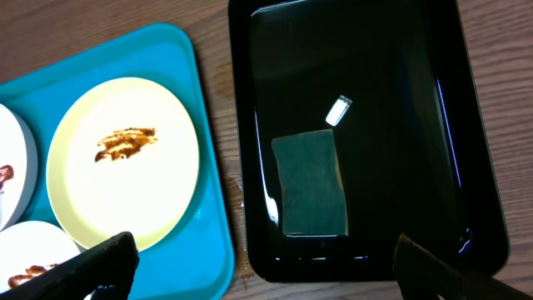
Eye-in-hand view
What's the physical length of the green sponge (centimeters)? Approx. 9.4 centimeters.
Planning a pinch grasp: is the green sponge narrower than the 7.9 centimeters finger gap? Yep.
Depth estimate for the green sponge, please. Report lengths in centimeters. Approx. 24.7 centimeters.
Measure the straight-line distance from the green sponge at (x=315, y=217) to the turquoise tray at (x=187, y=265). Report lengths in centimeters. Approx. 13.9 centimeters.
